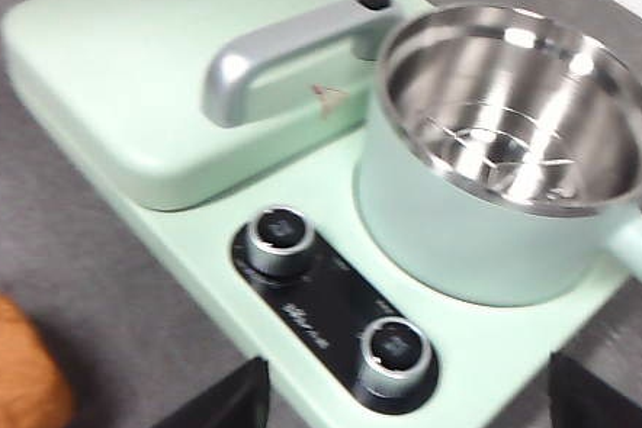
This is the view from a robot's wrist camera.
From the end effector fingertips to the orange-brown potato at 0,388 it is 9.7 in.
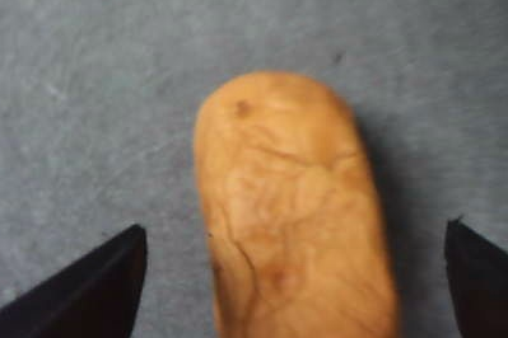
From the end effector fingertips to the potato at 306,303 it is 0.8 in.
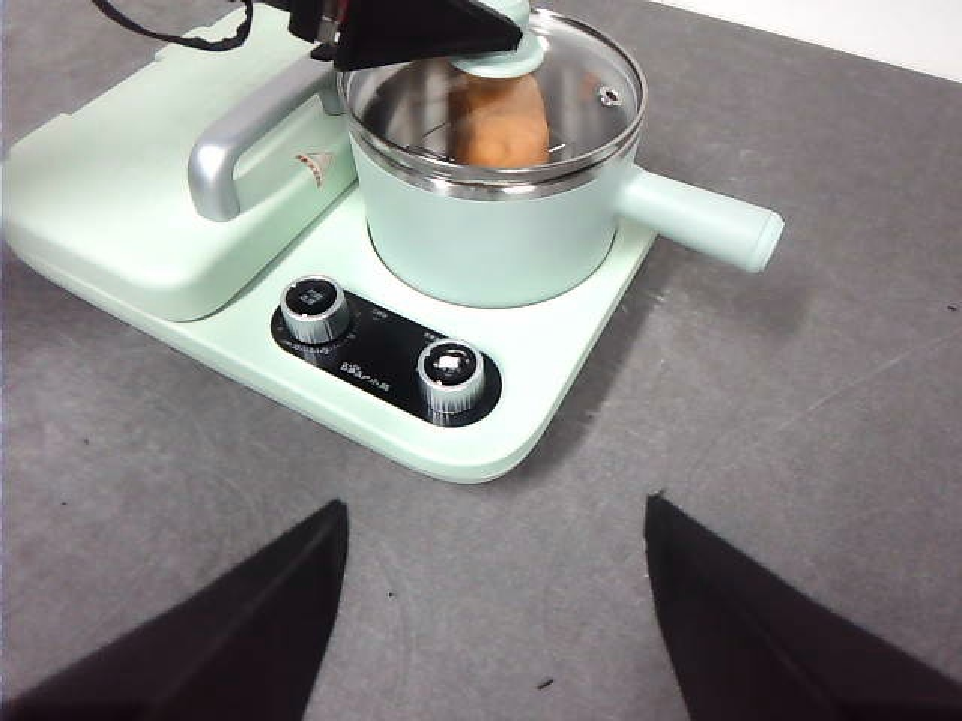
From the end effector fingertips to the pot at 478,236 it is 9.0 in.
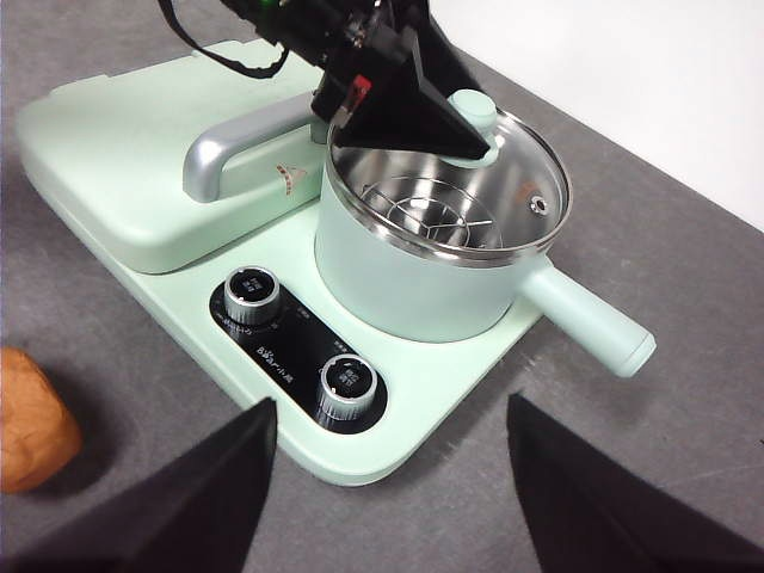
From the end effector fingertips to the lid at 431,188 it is 11.2 in.
